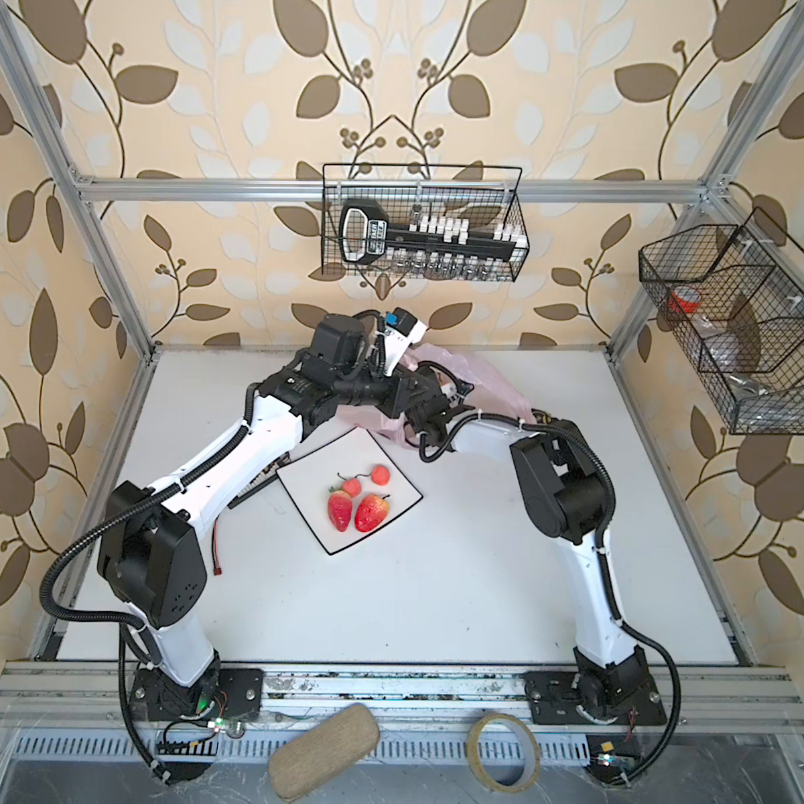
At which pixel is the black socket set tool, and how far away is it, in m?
(366, 234), 0.859 m
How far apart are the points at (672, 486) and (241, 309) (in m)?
1.029
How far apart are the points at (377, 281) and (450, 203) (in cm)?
24.5
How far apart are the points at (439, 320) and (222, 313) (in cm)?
52.9
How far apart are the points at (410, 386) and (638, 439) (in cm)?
66.8
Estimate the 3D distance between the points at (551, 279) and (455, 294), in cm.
21.3
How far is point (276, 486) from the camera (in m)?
0.992
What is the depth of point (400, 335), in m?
0.682
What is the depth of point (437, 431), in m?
0.816
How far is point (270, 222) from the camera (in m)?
1.001
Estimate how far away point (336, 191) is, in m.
0.920
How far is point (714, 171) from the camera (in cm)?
89.7
